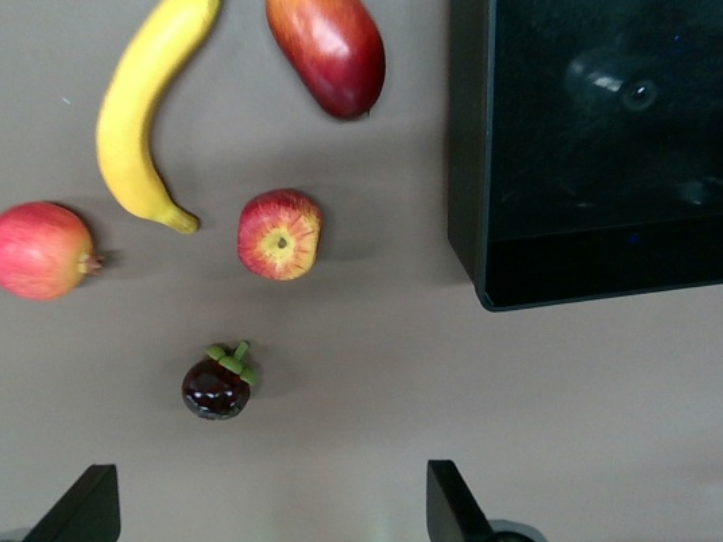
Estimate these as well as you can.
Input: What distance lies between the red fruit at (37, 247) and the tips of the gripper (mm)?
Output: 311
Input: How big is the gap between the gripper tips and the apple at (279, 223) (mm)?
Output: 247
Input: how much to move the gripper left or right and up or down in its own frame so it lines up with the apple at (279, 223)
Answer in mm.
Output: left by 12, up by 82
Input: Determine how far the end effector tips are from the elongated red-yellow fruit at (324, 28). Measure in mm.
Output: 288
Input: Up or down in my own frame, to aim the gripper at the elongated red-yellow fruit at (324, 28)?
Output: up
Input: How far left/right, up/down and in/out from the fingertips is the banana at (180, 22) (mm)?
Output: left by 79, up by 220, forward by 213
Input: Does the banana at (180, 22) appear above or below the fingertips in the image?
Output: above
